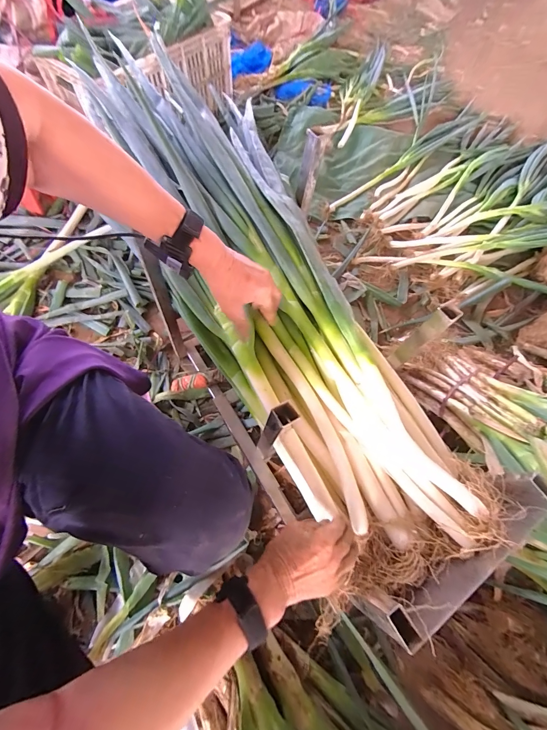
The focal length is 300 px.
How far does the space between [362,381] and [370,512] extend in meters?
0.20

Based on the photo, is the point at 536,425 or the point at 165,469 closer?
the point at 165,469

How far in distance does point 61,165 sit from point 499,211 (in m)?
1.25

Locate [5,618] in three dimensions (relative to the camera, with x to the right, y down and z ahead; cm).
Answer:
(-28.7, 27.1, 30.8)

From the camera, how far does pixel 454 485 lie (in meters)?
0.45

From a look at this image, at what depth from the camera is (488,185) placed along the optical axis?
1125mm

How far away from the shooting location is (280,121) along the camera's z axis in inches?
46.90

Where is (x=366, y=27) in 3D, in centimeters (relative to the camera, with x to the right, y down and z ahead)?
(48.4, -178.5, 164.1)

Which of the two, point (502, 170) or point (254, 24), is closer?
point (502, 170)

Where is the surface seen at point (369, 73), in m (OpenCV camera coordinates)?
(0.417, -1.288, 1.369)

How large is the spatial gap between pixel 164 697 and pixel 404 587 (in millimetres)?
320

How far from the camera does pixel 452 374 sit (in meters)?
0.75

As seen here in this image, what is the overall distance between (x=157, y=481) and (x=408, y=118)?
65.73 inches

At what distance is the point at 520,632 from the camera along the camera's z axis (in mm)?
546

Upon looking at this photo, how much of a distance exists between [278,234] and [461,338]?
652 millimetres

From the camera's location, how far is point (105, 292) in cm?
86.4

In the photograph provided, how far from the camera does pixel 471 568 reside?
41.3 cm

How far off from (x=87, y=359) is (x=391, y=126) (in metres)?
1.52

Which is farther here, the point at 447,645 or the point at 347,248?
the point at 347,248

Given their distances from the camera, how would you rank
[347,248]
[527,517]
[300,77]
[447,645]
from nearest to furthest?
[527,517] → [447,645] → [347,248] → [300,77]

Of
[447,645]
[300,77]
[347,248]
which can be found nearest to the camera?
[447,645]

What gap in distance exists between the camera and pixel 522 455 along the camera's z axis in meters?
0.58

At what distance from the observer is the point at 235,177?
524 millimetres
